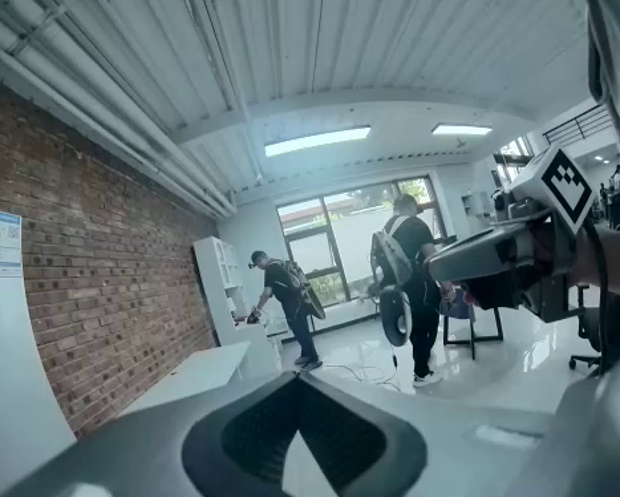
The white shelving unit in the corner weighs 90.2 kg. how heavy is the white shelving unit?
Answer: 90.2 kg
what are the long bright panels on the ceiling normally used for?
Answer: lighting the room
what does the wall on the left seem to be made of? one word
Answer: brick
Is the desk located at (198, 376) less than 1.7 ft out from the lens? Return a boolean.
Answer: false
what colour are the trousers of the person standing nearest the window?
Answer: black
